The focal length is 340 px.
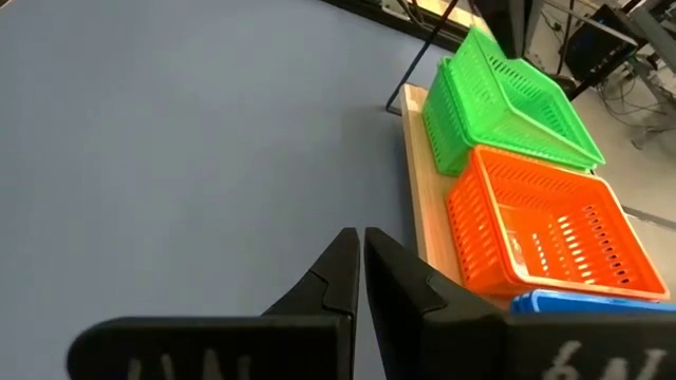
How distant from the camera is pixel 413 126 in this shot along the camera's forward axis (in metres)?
0.37

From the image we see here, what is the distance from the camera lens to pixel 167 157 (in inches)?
11.60

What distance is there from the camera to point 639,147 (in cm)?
228.8

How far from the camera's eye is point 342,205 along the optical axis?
33.3 centimetres

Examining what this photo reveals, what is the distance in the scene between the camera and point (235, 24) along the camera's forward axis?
16.69 inches

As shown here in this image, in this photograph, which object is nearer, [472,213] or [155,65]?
[472,213]

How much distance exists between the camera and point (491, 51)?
0.35m

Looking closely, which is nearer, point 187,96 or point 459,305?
point 459,305

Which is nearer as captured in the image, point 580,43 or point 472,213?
point 472,213

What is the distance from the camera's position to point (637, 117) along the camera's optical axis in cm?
251.4

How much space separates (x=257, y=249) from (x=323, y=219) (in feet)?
0.22

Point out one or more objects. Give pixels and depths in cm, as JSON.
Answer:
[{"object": "smooth blue-grey mat", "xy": [190, 137], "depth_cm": 31.3}]

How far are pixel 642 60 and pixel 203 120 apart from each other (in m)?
3.40

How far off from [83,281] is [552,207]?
1.288 feet

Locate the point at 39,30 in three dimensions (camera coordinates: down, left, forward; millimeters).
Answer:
(-146, 263, 318)

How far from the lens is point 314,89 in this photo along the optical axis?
0.41 metres

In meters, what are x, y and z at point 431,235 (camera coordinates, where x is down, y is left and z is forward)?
(0.035, -0.080, 0.297)

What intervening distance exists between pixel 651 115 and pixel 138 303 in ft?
10.82
